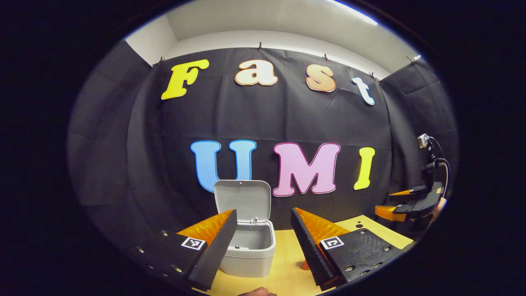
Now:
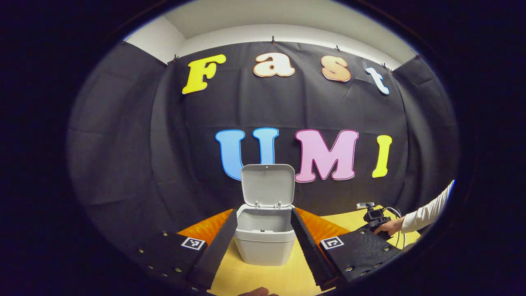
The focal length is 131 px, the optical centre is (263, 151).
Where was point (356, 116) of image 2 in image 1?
[339, 128]
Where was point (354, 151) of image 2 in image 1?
[335, 164]
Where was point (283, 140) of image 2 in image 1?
[260, 153]
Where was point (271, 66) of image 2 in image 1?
[253, 74]
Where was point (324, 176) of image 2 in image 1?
[303, 191]
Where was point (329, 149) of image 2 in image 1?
[309, 163]
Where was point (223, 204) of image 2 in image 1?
[200, 215]
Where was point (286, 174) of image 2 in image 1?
[262, 190]
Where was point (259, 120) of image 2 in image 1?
[237, 132]
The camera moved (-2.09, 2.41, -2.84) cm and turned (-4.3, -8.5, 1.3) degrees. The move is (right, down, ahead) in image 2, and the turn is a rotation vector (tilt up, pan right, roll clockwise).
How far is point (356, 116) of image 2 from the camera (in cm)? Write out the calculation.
Same point in image 1: (339, 128)
Lens distortion: too large to triangulate
Depth ≈ 59.0 cm
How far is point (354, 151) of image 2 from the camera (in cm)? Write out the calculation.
Same point in image 1: (335, 164)
Lens distortion: too large to triangulate
Depth ≈ 61.0 cm
